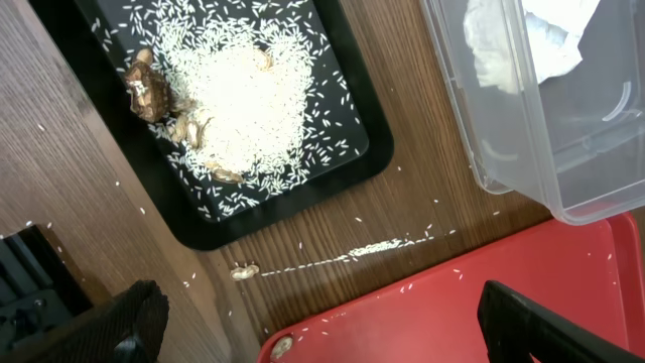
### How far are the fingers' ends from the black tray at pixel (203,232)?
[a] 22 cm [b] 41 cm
a

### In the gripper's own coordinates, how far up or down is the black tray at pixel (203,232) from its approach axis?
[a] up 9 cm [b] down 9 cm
b

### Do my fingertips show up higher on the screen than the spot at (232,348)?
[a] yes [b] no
a

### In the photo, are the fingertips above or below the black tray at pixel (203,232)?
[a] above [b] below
b

